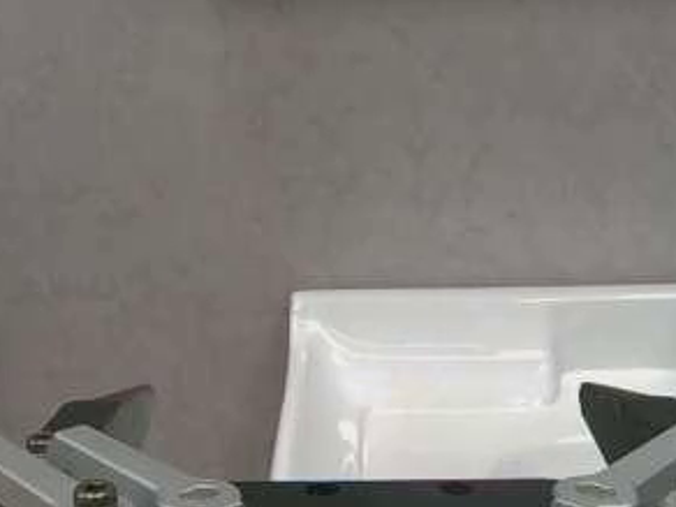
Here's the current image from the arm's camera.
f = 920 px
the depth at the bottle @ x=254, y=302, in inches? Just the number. Not in the image.
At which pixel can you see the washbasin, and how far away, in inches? x=505, y=343, 30 inches
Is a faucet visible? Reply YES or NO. NO.
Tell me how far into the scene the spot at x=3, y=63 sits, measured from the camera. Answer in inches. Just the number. 28
